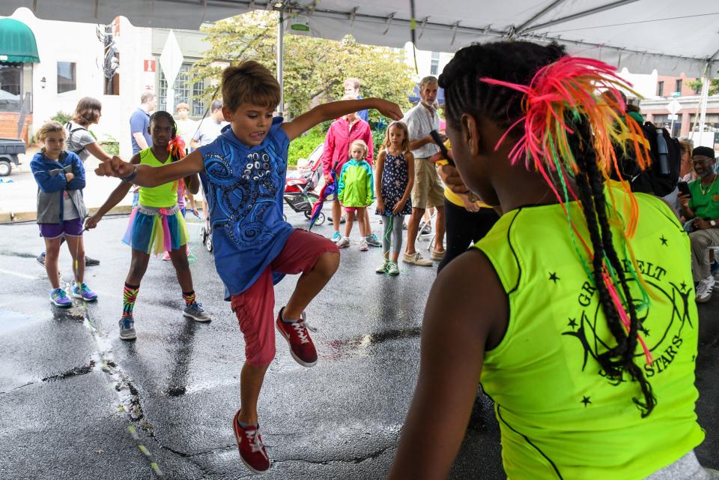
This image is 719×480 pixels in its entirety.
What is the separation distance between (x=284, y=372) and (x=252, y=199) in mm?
1802

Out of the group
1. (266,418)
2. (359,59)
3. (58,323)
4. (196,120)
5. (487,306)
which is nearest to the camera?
(487,306)

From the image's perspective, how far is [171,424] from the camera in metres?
3.69

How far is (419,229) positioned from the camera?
33.8 feet

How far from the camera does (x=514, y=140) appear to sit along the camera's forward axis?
4.03ft

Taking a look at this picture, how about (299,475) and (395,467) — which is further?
(299,475)

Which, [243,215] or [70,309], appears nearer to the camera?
[243,215]

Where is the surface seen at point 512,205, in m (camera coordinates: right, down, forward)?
(0.31, -0.07, 1.25)

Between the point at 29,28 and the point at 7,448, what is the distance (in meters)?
25.7

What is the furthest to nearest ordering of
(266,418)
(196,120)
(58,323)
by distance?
1. (196,120)
2. (58,323)
3. (266,418)

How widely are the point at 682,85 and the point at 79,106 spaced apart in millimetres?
44409

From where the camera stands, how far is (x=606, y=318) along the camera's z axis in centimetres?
110

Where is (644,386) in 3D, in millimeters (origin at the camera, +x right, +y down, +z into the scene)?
(508, 261, 1116)

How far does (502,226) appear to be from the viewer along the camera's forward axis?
1.16m

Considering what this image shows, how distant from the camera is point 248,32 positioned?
22.6 metres

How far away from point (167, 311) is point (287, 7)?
12.0 ft

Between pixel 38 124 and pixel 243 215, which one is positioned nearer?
pixel 243 215

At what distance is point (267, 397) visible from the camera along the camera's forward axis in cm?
411

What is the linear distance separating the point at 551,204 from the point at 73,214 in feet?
18.4

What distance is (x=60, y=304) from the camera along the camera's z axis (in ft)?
19.2

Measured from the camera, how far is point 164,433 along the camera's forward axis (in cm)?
358

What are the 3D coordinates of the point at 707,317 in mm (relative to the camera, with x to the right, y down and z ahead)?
(3467, 773, 6242)

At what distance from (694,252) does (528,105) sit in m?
6.50
